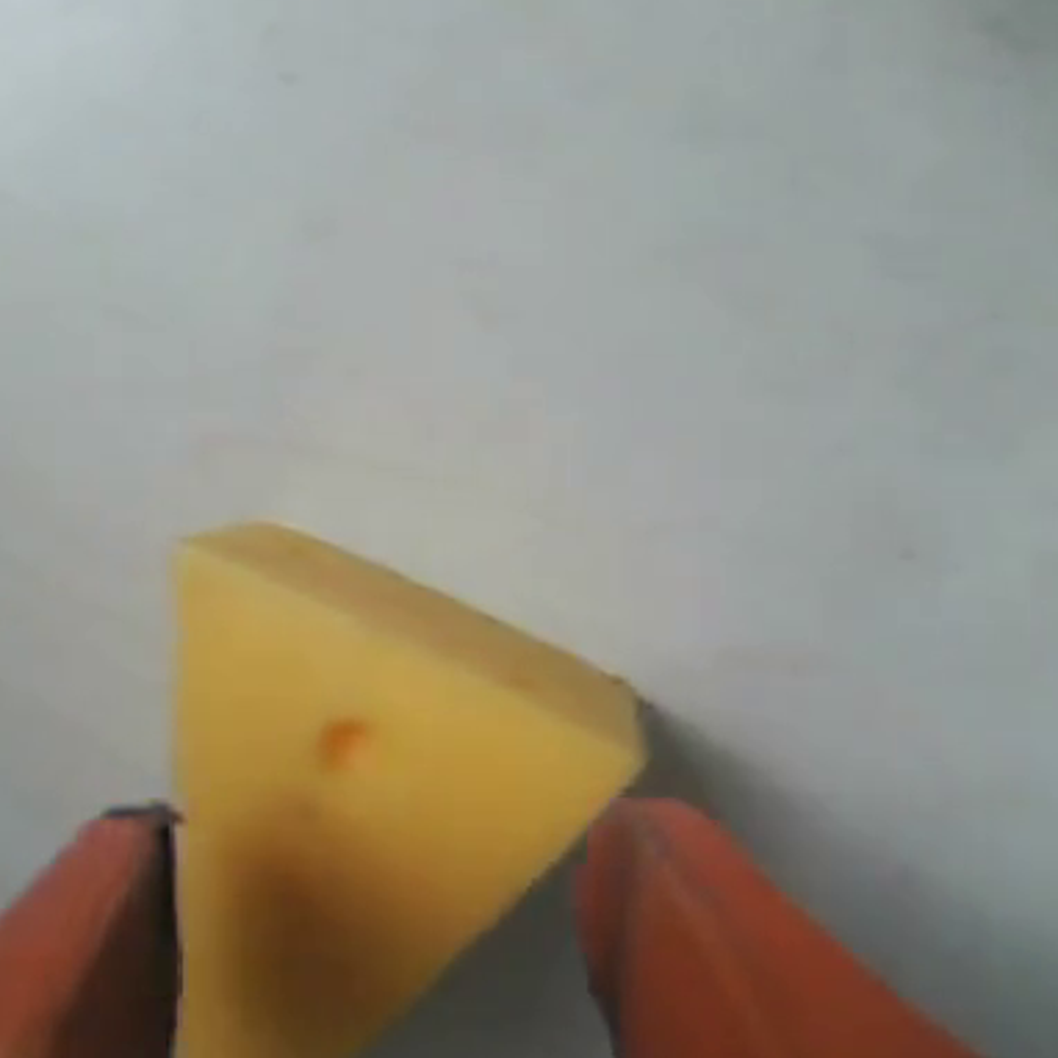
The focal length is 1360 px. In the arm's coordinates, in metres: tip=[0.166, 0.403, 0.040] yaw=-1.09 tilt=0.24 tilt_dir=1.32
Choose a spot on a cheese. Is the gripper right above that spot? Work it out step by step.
Cheese: at (358, 768)
Spot straight below the gripper: (428, 826)
Gap right in the picture ≈ -0.008 m
Gap up in the picture ≈ 0.005 m
Picture right, in the arm's axes = (cos(yaw), sin(yaw)) = (cos(-1.09), sin(-1.09)) = (0.462, -0.887)
Picture up, in the arm's axes = (-sin(yaw), cos(yaw)) = (0.887, 0.462)
Move = gap right * picture right + gap up * picture up = -0.008 * (0.462, -0.887) + 0.005 * (0.887, 0.462) = (0.001, 0.009) m
Goal = tip + move = (0.166, 0.403) + (0.001, 0.009) = (0.167, 0.412) m
Distance to move = sqrt(0.001^2 + 0.009^2) = 0.009 m
Lined up (within 0.02 m)? 0.009 < 0.02, so yes
